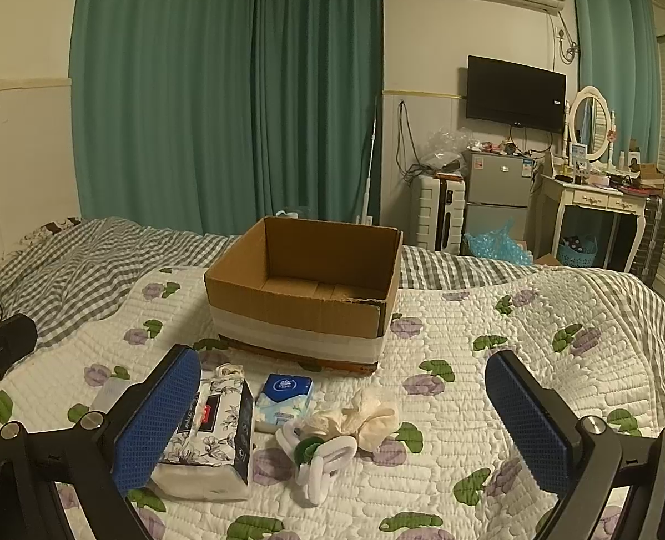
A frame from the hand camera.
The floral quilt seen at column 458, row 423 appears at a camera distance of 310 millimetres.
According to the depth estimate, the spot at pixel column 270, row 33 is 1919 millimetres from the camera.
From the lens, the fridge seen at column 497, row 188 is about 1705 millimetres away.
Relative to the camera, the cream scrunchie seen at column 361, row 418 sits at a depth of 276 millimetres.
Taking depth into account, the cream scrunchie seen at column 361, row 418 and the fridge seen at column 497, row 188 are 1777 millimetres apart.
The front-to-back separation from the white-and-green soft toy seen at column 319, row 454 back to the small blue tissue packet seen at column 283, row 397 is 84 millimetres.
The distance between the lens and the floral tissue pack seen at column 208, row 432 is 241 millimetres.
